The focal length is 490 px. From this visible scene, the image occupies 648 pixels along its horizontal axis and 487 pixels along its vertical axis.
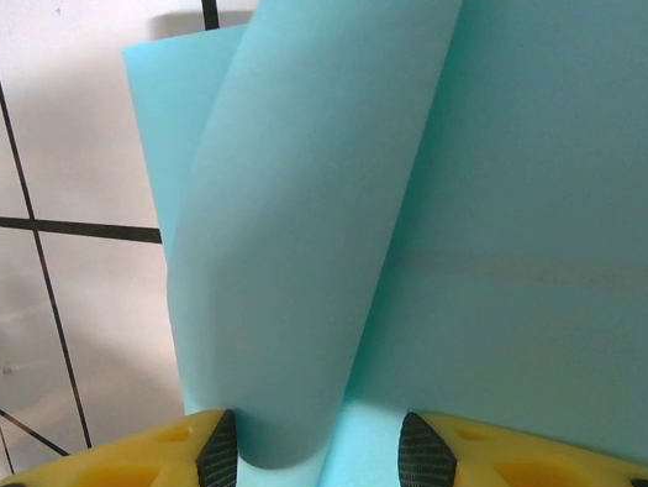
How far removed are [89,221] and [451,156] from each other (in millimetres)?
110

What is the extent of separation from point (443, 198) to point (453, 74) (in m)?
0.018

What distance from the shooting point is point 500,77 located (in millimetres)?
67

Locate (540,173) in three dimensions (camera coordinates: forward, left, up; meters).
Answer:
(0.067, -0.030, 0.010)

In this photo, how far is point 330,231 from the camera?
82 millimetres

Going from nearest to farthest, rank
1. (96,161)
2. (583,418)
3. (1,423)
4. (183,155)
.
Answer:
(583,418) < (183,155) < (96,161) < (1,423)

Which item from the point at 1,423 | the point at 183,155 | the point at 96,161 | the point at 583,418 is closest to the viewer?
the point at 583,418

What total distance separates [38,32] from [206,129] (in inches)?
3.09

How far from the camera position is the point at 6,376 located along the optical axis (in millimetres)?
219

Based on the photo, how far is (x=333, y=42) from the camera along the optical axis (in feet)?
0.237

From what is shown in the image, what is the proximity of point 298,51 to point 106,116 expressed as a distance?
0.069 m

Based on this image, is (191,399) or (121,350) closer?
(191,399)

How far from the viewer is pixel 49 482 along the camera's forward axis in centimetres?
6.4

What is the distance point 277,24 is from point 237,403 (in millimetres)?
73

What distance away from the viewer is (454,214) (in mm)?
76

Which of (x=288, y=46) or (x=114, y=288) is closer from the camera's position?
(x=288, y=46)

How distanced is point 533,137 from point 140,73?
3.20 inches

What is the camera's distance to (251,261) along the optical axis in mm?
89

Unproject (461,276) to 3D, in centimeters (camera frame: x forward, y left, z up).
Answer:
(7.8, -2.2, -0.5)

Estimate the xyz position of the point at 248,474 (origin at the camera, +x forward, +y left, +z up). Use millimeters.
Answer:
(107, 17, -51)

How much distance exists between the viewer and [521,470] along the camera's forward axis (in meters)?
0.070

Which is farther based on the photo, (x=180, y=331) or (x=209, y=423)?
(x=180, y=331)

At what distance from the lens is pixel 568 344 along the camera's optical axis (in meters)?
0.071
